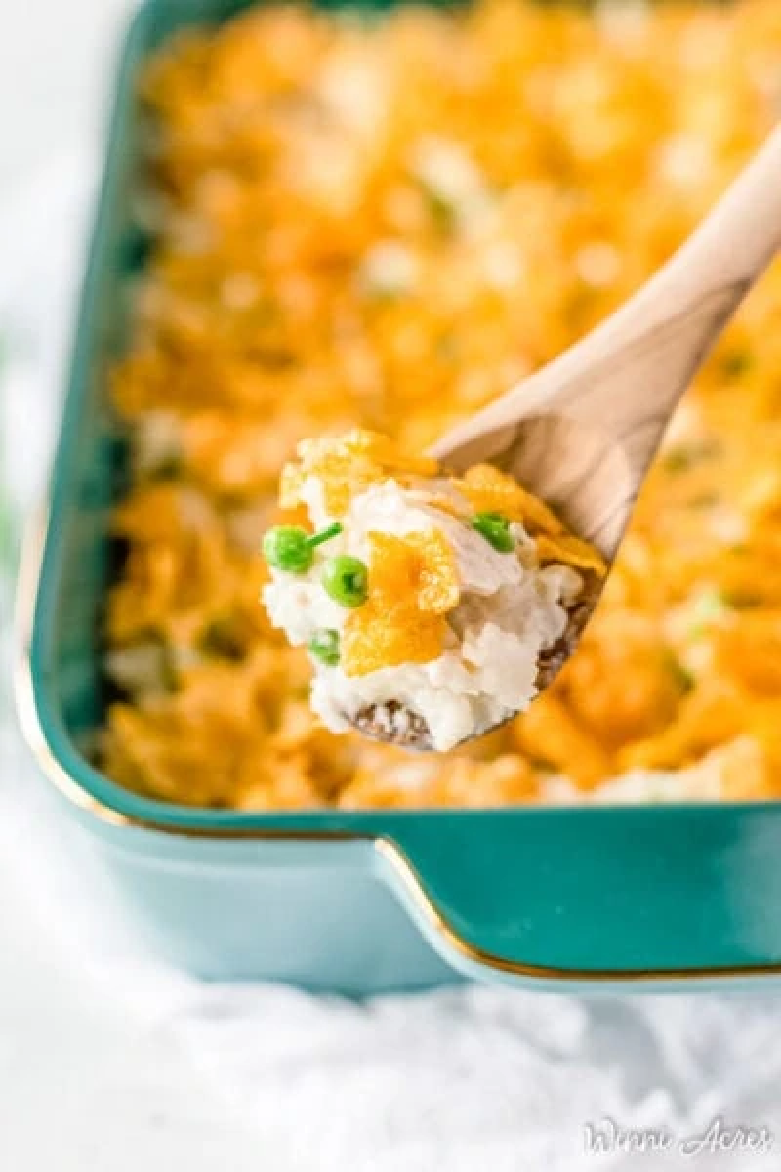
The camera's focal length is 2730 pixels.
- object length the green pea seen at column 295, row 547 (centimetres): 1.4
- measured depth of the green pea seen at column 295, row 547 (centimetres): 47.9
- the green pea seen at column 295, row 547 physical width (centimetres): 0.9
